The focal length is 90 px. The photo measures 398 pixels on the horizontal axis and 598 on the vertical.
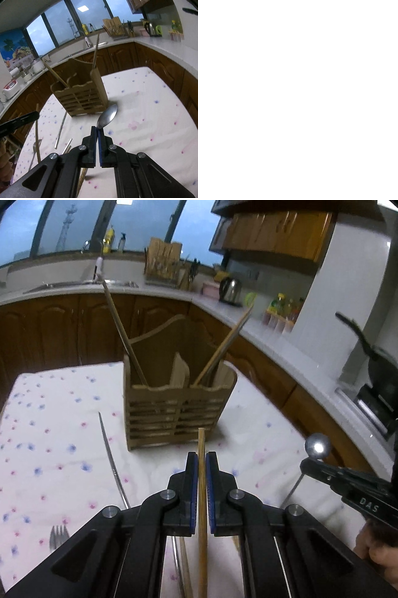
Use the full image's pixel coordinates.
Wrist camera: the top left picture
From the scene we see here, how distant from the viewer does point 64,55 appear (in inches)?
66.02

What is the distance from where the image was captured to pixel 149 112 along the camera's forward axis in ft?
0.81

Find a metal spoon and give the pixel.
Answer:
(107,115)

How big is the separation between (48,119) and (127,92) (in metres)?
0.37

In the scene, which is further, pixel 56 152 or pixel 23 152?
pixel 23 152

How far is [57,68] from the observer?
1.29 meters

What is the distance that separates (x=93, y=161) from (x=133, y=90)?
1.063 feet

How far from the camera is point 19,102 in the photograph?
87.0cm

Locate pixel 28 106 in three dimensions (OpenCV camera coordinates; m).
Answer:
(-0.933, 0.082, 0.999)

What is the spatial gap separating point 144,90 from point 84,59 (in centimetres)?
104.5

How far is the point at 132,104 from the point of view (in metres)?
0.29

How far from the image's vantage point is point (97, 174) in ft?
0.53

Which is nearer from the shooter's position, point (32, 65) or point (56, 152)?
point (56, 152)

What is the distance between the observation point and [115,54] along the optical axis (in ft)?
3.55

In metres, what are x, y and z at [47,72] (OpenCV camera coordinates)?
(-0.851, -0.452, 1.361)

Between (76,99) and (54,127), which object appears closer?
(76,99)

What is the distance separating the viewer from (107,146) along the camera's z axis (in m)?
0.08

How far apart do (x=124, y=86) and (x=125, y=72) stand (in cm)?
11.8
